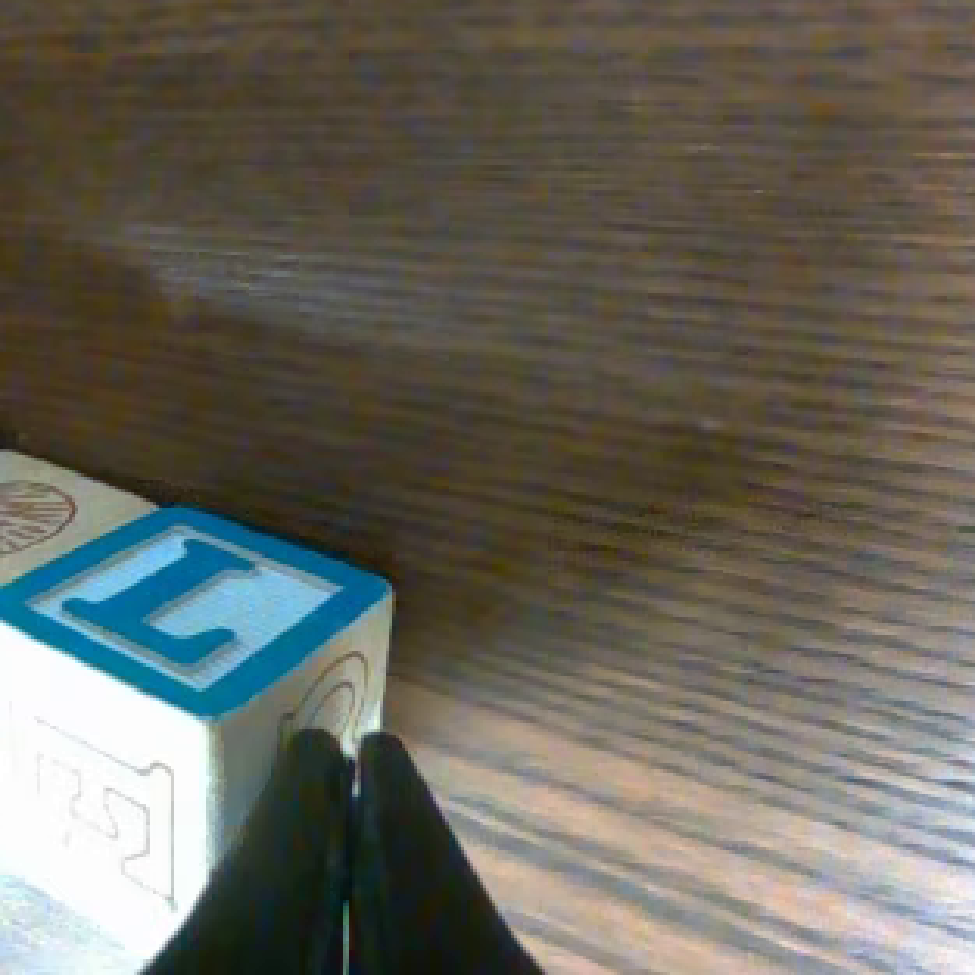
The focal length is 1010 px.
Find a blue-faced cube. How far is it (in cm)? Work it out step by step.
Location: (194, 643)
Endpoints: (2, 843), (297, 548)
Span in the image = √((297 - 2)² + (843 - 548)²) = 417 px
Actual span ≈ 4.2 cm
Depth = focal length × actual span / span in the image = 1010 × 4.2 / 417 = 10.2 cm
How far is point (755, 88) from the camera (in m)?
0.078
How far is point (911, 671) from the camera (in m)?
0.084
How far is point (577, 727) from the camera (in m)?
0.102
